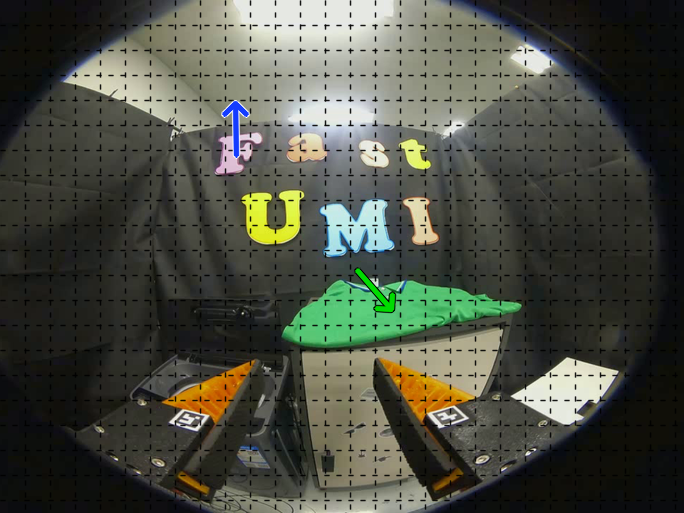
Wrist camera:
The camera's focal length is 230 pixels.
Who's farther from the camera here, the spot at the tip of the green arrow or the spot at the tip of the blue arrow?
The spot at the tip of the blue arrow
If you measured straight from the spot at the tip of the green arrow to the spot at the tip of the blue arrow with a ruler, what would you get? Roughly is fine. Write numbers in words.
Three hundred eight centimetres
